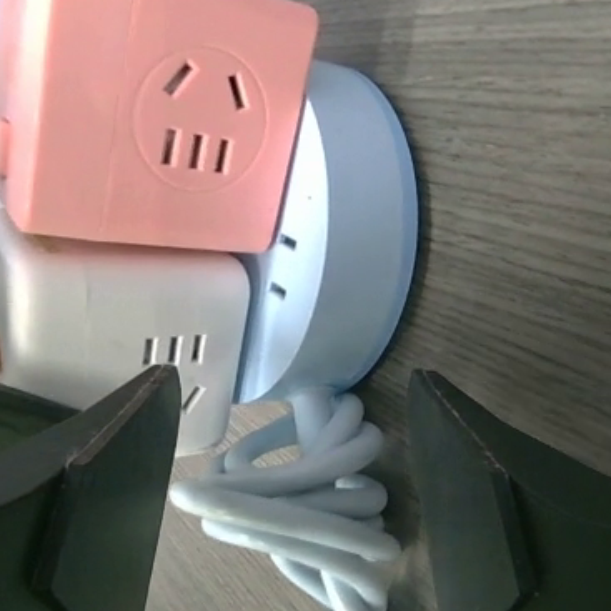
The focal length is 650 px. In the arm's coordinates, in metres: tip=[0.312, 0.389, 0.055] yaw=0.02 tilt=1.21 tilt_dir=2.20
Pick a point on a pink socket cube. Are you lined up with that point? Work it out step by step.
Pink socket cube: pixel (150, 84)
Going straight down, the gripper lands at: (415, 377)
Error right in the picture: about -0.006 m
Error up in the picture: about 0.064 m
Picture right, in the arm's axes = (cos(yaw), sin(yaw)) = (cos(0.02), sin(0.02)) = (1.000, 0.020)
Picture up, in the arm's axes = (-sin(yaw), cos(yaw)) = (-0.020, 1.000)
Move = error right * picture right + error up * picture up = -0.006 * (1.000, 0.020) + 0.064 * (-0.020, 1.000) = (-0.007, 0.064) m
Goal = tip + move = (0.312, 0.389) + (-0.007, 0.064) = (0.305, 0.453) m
Length of the move = sqrt((-0.007)^2 + 0.064^2) = 0.064 m
Lined up (within 0.02 m)? 0.064 >= 0.02, so no
